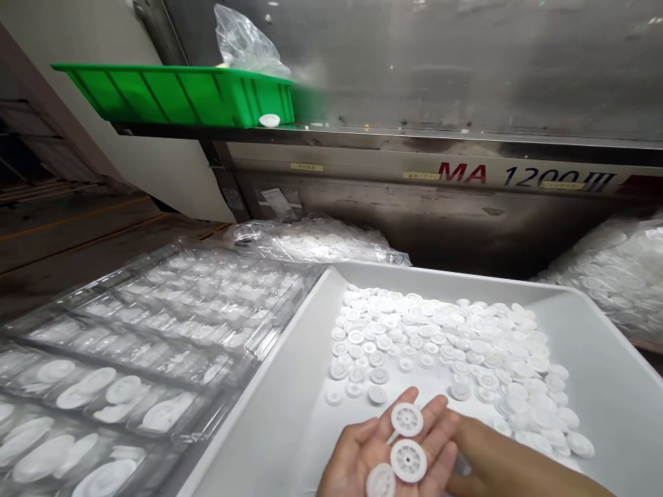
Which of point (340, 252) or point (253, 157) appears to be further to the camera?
point (253, 157)

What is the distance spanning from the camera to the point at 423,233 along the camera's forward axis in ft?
1.86

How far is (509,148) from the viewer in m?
0.37

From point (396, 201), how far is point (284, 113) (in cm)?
29.7

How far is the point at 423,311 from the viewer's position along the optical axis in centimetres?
41.5

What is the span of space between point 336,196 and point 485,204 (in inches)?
13.31

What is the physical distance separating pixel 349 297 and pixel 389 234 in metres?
0.27

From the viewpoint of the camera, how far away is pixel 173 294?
16.37 inches

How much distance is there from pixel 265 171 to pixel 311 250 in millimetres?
276

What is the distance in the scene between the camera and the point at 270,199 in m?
0.58

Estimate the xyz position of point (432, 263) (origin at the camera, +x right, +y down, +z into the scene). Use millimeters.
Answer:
(322, 64, 663)

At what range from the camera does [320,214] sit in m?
0.55

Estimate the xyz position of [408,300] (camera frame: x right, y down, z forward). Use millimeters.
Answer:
(158, 140, 432)

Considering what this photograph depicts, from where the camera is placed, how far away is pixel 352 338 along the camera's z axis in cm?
38.0

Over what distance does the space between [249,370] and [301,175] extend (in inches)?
18.68

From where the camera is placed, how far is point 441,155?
1.374 feet

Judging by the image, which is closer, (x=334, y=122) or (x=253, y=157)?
(x=334, y=122)

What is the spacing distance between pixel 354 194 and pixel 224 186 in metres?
0.33

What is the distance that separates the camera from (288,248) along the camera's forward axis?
0.46 meters

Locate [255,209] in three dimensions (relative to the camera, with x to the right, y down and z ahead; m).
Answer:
(-0.196, -0.138, 0.631)

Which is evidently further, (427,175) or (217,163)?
(217,163)
